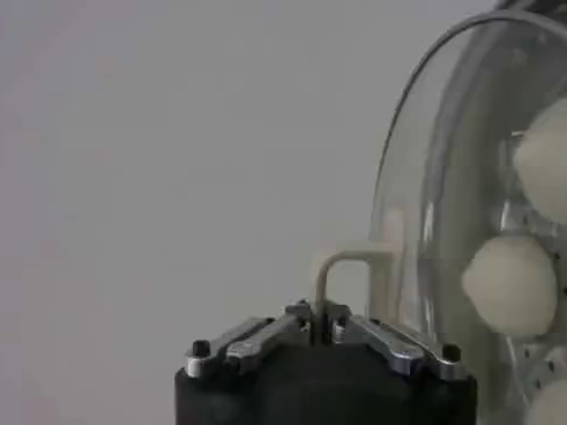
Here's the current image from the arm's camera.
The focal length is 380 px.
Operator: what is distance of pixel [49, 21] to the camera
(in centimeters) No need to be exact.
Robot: 53 centimeters.
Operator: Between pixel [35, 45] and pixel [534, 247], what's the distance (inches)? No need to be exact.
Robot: 25 inches.
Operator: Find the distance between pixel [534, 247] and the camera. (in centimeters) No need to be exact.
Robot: 26 centimeters.
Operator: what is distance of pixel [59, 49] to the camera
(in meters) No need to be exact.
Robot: 0.53 meters.
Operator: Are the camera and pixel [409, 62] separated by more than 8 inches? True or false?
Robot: True.
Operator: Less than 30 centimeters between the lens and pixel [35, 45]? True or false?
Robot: False.
